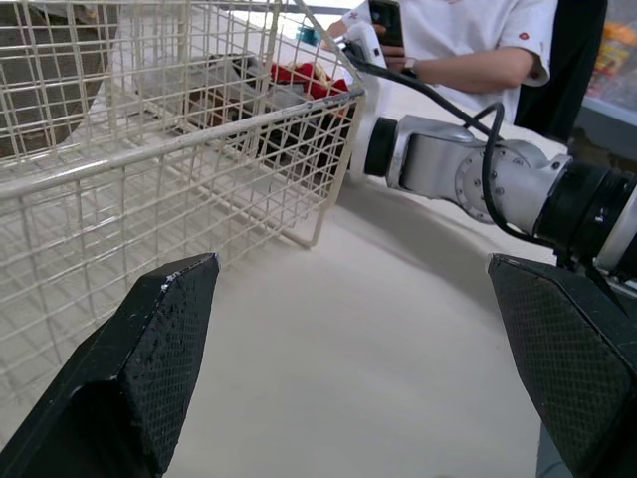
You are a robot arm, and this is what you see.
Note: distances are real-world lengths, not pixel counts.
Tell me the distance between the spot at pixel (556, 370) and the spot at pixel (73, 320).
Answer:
18.9 centimetres.
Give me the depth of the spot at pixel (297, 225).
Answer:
28.0 centimetres.
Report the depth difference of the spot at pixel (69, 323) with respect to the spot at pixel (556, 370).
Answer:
10.4 centimetres.
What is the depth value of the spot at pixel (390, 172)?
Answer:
30.7 centimetres.
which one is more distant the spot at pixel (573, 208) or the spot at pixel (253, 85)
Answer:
The spot at pixel (253, 85).
